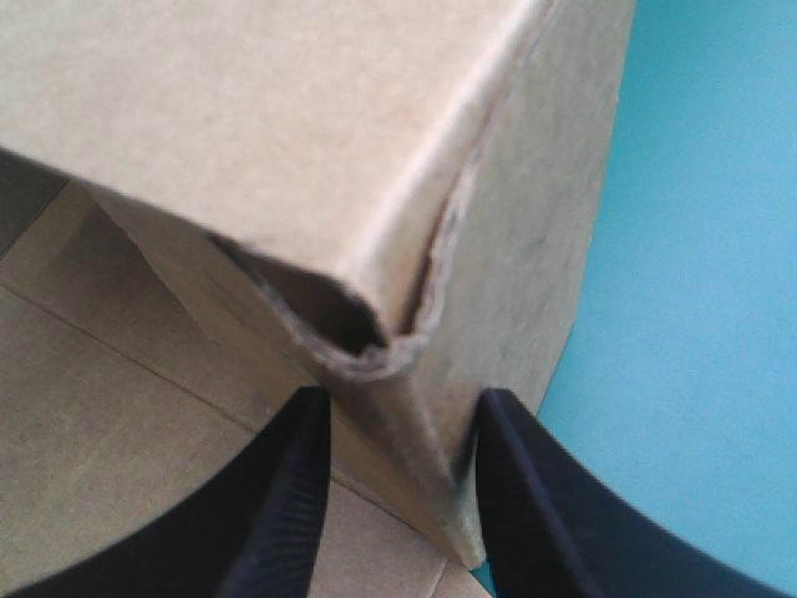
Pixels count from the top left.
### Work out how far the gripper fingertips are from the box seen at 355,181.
around 7.4 cm

